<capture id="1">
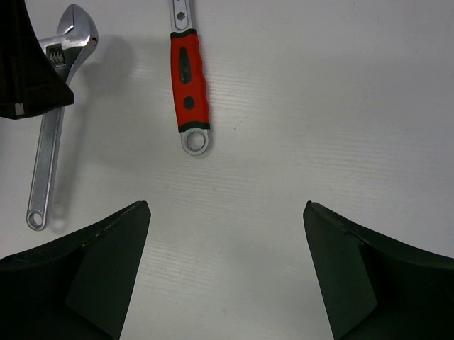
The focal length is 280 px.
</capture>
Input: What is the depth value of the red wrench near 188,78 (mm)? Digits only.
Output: 288
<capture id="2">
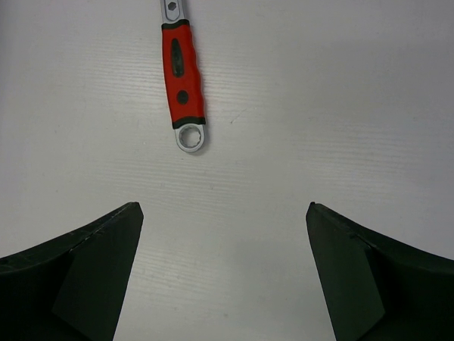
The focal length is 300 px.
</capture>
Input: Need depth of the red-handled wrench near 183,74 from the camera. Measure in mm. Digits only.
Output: 291
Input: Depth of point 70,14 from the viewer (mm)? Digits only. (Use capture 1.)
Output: 276
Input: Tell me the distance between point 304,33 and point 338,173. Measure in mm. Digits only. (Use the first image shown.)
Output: 145
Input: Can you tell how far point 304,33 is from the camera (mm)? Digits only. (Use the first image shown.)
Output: 280
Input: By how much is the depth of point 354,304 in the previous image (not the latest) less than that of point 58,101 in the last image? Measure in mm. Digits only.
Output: 243
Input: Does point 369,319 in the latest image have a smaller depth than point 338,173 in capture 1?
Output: yes
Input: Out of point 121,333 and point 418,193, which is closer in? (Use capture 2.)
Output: point 418,193
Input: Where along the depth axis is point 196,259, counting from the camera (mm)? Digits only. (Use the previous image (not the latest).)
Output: 300
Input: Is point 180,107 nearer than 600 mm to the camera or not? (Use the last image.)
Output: yes
